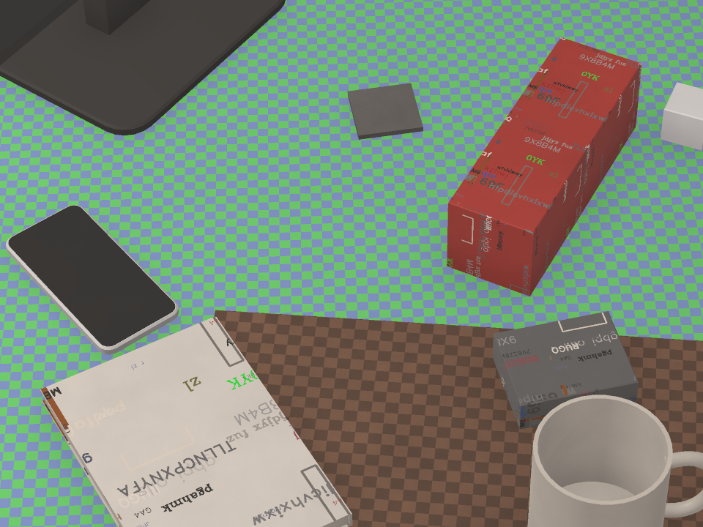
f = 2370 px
Distance from the phone at (92, 279) to the box at (562, 364), in metres? Number only.
0.4

Distance from point (197, 383) to the tile at (385, 111), in metres? Number only.
0.3

Distance from point (553, 1) to the book at (190, 439), in metres? Number only.
0.6

Distance from point (145, 492) to point (475, 168), in metres? Number only.
0.3

Distance from point (44, 508) to point (689, 462), in metres? Number only.
0.4

